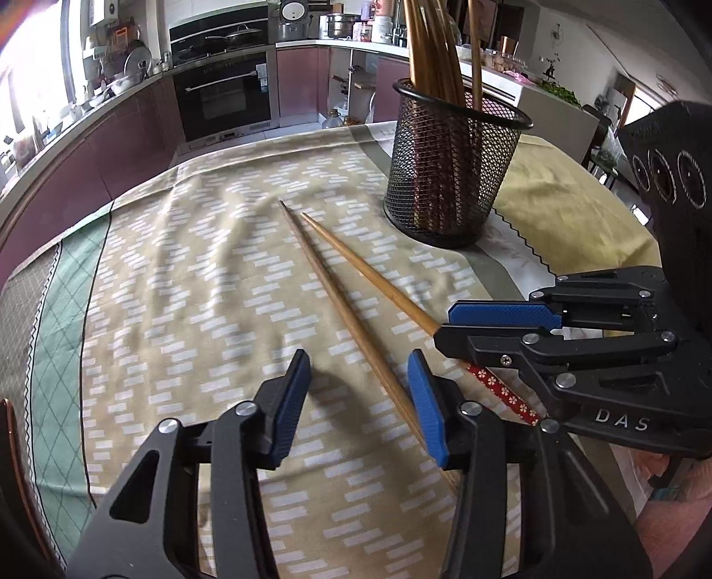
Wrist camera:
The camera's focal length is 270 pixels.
Q: Where in the image can you see a plain chopstick? (Use "None" if it's out of view.)
A: (338, 303)
Q: Range to the oven? (Use "None" if it's out of view.)
A: 153.5 centimeters
